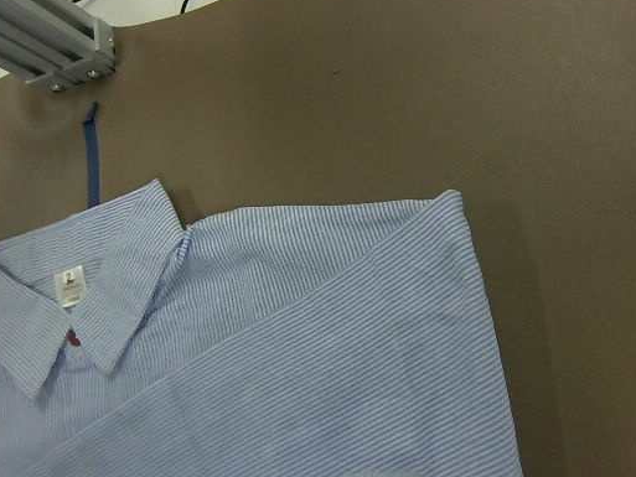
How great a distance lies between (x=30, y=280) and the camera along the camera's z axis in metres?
0.404

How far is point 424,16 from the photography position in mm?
332

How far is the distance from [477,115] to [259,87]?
5.54 inches

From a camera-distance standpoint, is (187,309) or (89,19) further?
(89,19)

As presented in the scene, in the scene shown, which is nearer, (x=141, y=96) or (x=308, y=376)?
(x=308, y=376)

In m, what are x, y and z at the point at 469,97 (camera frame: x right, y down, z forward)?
(0.084, -0.079, 0.314)

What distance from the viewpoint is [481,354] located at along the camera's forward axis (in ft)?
0.919

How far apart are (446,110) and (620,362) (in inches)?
6.16

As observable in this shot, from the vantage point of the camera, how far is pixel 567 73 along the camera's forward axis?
0.296 meters

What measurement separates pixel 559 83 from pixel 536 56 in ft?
0.068

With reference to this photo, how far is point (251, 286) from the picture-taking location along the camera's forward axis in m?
0.341

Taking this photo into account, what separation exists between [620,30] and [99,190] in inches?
13.26

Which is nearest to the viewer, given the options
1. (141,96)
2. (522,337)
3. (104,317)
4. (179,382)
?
(522,337)

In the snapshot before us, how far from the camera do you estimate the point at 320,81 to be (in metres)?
0.351

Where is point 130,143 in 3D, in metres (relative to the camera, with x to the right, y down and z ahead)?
(-0.128, -0.066, 0.398)

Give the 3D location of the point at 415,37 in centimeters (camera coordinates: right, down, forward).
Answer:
(5.8, -11.9, 33.2)

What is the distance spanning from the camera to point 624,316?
0.878 ft

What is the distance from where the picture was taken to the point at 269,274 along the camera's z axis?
33.7cm

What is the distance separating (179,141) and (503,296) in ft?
0.752

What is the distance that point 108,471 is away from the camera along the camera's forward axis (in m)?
0.357

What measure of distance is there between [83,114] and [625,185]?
35.5 centimetres

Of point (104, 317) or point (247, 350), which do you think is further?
point (104, 317)

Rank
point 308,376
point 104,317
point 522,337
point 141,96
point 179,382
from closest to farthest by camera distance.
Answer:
point 522,337, point 308,376, point 179,382, point 104,317, point 141,96
